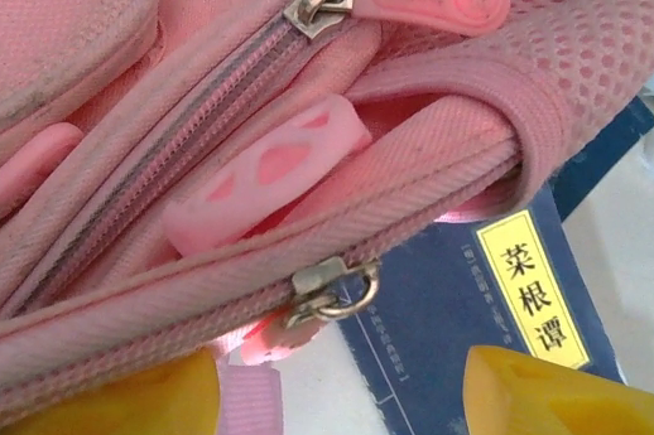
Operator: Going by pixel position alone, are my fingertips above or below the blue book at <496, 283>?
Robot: below
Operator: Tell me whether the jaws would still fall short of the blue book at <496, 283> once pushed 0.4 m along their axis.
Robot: no
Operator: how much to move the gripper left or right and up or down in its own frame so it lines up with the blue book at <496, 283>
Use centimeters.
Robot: 8.4 to the right, 8.7 down
